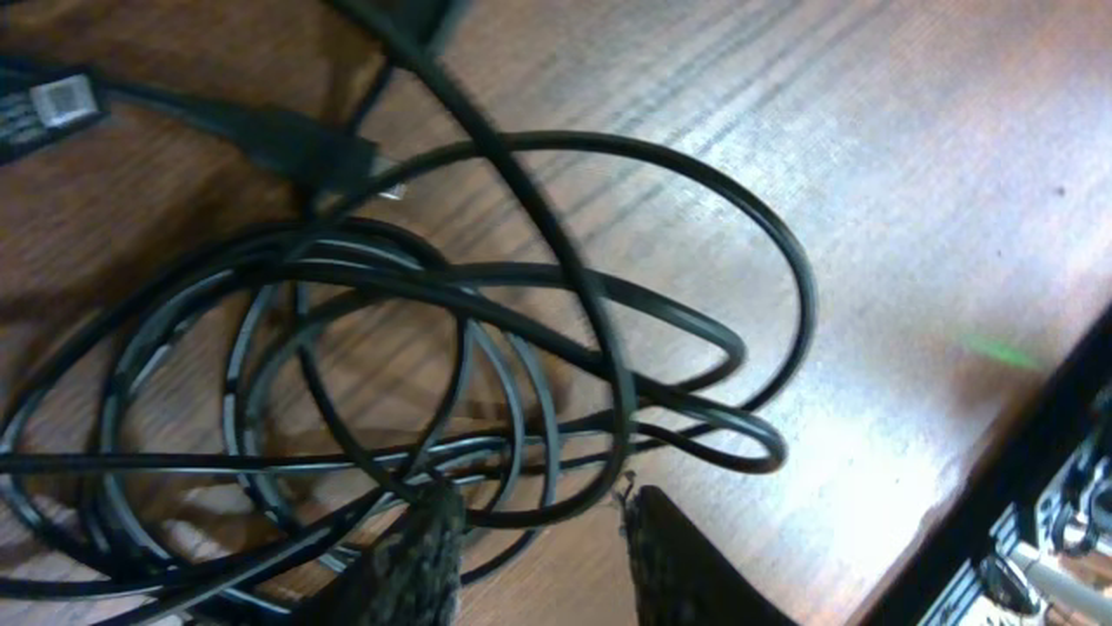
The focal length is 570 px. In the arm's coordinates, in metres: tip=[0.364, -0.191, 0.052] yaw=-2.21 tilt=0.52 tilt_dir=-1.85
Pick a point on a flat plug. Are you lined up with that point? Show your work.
Flat plug: pixel (49, 101)
Spot straight below the gripper: (439, 377)
Gap right in the image ≈ -0.068 m
Gap up in the image ≈ 0.066 m
Image right, in the arm's axes = (cos(yaw), sin(yaw)) = (cos(-2.21), sin(-2.21)) = (-0.597, -0.803)
Image up, in the arm's axes = (-sin(yaw), cos(yaw)) = (0.803, -0.597)
Move = gap right × image right + gap up × image up = -0.068 × (-0.597, -0.803) + 0.066 × (0.803, -0.597) = (0.094, 0.015) m
Target = tip + move = (0.364, -0.191) + (0.094, 0.015) = (0.458, -0.176) m
Distance to move = √(0.094² + 0.015²) = 0.095 m
Lined up (within 0.02 m)? 0.095 ≥ 0.02, so no
